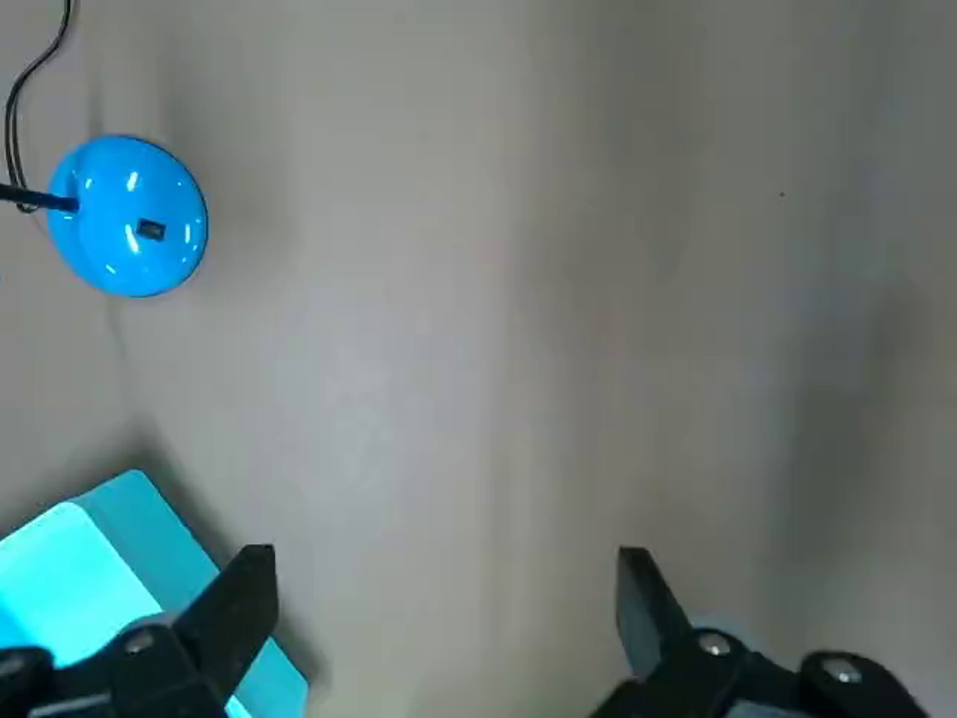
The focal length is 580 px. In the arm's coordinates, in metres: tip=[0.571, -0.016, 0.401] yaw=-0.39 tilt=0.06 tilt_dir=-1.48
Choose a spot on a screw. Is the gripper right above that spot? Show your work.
Screw: at (712, 643)
Where the gripper would land: (468, 345)
Error right in the picture ≈ 0.046 m
Error up in the picture ≈ 0.015 m (measured parallel to the ground, though from here the point appears below the landing spot)
Picture right, in the arm's axes = (cos(yaw), sin(yaw)) = (cos(-0.39), sin(-0.39)) = (0.925, -0.380)
Picture up, in the arm's axes = (-sin(yaw), cos(yaw)) = (0.380, 0.925)
Move = error right × picture right + error up × picture up = 0.046 × (0.925, -0.380) + 0.015 × (0.380, 0.925) = (0.048, -0.004) m
Target = tip + move = (0.571, -0.016) + (0.048, -0.004) = (0.619, -0.020) m
Length of the move = √(0.048² + (-0.004)²) = 0.048 m
Lined up (within 0.02 m)? 0.048 ≥ 0.02, so no
